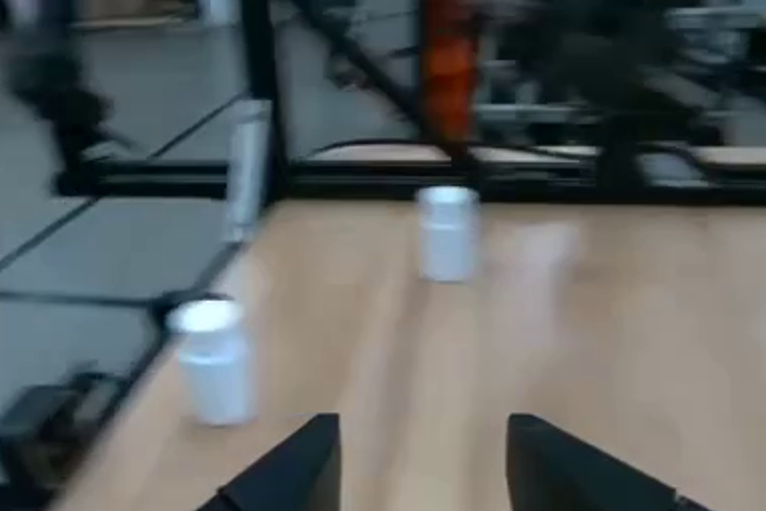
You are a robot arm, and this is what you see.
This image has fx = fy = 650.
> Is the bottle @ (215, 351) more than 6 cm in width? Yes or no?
No
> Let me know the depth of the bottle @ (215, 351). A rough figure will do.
38 cm
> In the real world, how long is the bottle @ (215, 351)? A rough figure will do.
8 cm
